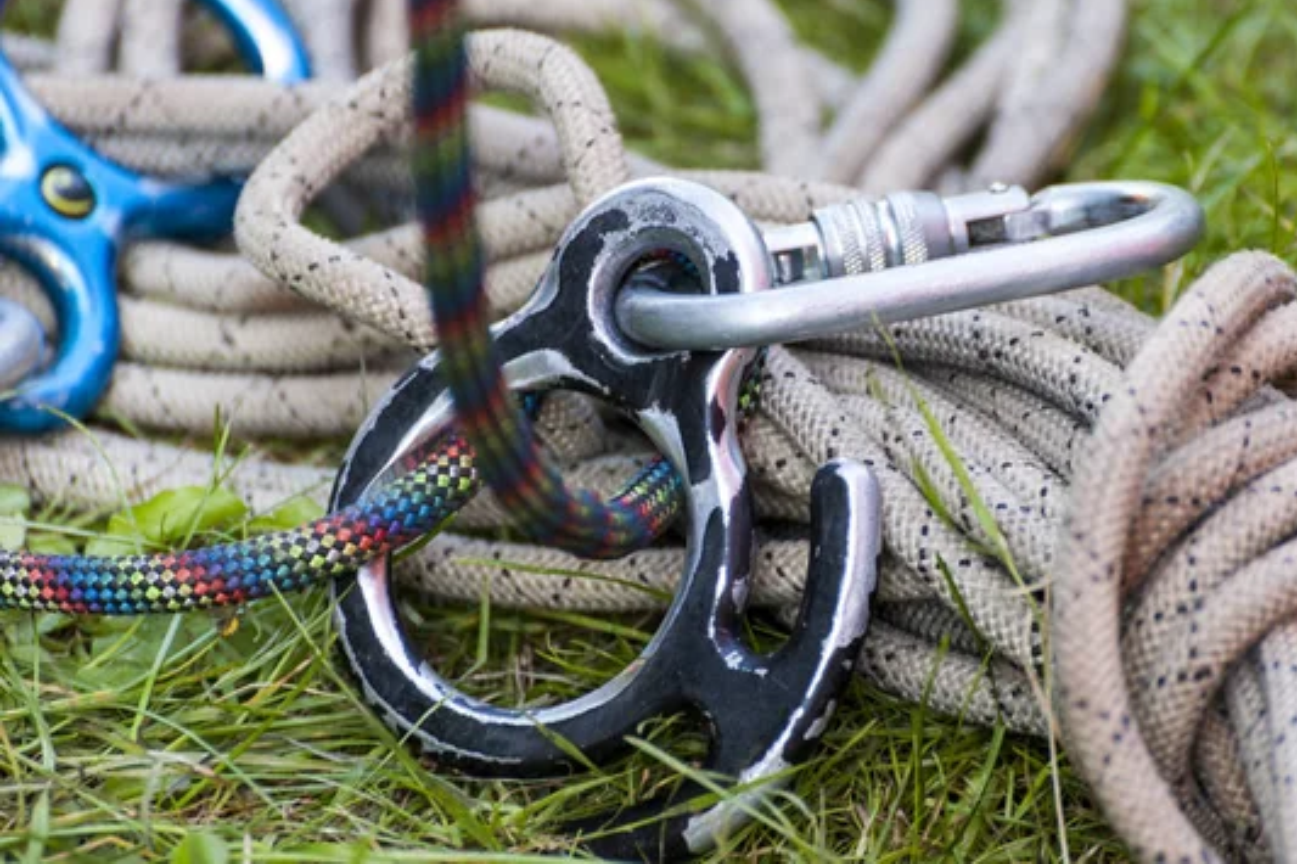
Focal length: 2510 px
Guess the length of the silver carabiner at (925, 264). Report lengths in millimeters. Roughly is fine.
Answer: 103
